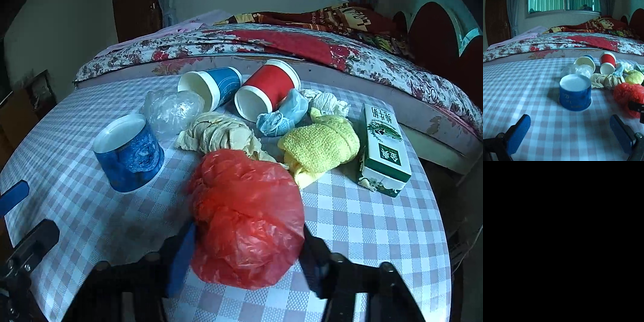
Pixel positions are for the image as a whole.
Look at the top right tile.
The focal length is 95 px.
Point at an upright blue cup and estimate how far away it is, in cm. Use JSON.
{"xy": [575, 93], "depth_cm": 17.7}
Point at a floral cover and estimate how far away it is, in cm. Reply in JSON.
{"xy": [571, 42], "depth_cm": 49.1}
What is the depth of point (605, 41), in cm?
50.9
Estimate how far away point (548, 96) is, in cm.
23.9
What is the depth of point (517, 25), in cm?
143.3
